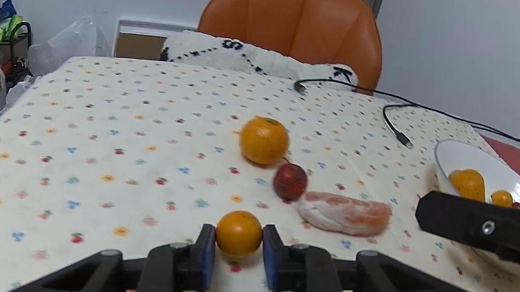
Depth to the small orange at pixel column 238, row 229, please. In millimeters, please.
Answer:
About 145 mm
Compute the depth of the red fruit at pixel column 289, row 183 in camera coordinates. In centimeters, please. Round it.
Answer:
About 21 cm
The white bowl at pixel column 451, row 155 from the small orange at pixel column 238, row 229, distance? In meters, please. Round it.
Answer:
About 0.28 m
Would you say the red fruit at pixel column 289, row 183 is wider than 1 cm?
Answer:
Yes
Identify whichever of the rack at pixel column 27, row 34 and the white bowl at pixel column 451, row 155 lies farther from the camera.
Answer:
The rack
